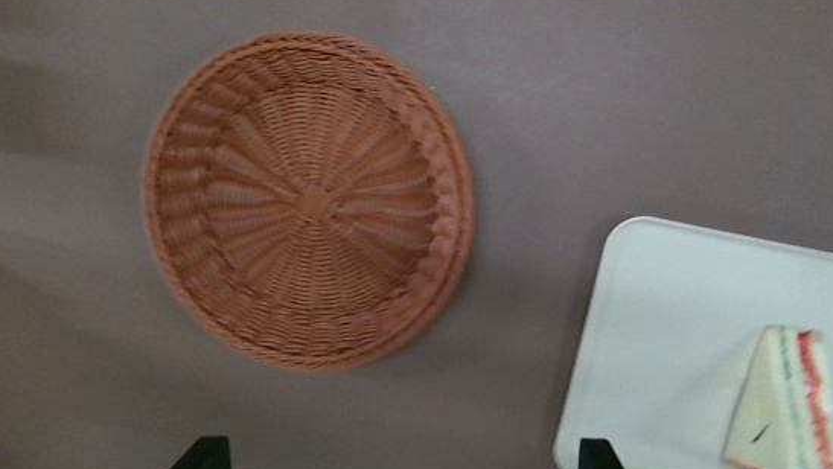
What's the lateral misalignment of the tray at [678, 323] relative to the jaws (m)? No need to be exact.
Close to 0.22 metres to the right.
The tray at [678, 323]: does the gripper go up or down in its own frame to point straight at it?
For pointing at the tray at [678, 323], the required vertical shift in the gripper's own frame is down.
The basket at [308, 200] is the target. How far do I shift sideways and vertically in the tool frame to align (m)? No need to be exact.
Move the gripper 0.12 metres to the left and 0.04 metres up.
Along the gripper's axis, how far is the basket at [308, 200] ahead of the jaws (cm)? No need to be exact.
39 centimetres more.
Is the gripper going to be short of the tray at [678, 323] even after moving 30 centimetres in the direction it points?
yes
